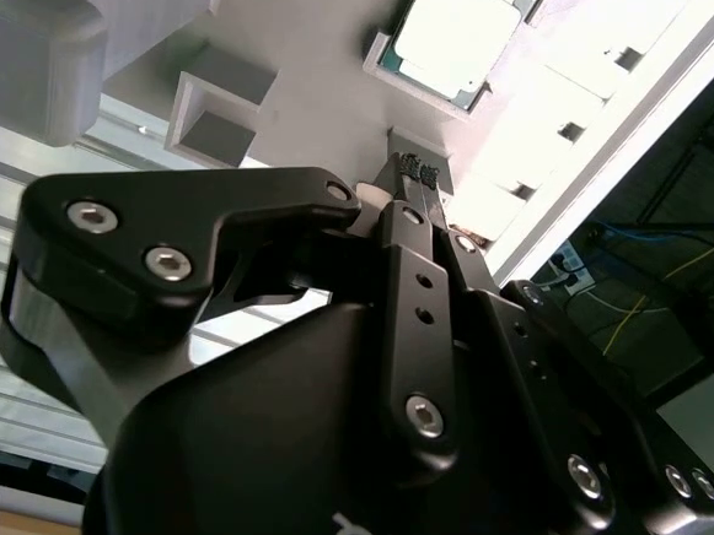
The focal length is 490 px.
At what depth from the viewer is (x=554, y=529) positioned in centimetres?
7.2

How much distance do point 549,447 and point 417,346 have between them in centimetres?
2.6

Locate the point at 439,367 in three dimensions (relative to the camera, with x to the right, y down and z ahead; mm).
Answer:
(14, 17, 82)

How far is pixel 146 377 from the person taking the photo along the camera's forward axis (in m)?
0.072

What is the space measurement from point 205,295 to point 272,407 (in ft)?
0.067

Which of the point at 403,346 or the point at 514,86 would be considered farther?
the point at 514,86

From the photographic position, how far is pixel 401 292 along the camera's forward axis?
0.310ft

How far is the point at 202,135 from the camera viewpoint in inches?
9.01

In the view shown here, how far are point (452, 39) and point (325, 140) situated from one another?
0.080 meters

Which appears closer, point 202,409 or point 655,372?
point 202,409

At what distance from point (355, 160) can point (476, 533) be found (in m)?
0.213

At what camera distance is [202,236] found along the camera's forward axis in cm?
8.4

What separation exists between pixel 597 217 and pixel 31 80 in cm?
128.8

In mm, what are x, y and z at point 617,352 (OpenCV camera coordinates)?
(815, 268, 1493)

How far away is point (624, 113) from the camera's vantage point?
240mm

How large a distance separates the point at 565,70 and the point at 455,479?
0.217 metres

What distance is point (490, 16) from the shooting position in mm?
197

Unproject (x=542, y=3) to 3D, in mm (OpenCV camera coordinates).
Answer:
(75, -106, 194)

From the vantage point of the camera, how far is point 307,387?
7.5 cm

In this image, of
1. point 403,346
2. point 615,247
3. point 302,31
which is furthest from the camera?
point 615,247

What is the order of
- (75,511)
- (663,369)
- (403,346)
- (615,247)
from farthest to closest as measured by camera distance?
(663,369) > (615,247) > (75,511) > (403,346)

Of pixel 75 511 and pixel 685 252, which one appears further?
pixel 685 252

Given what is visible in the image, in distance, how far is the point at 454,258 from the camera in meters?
0.128
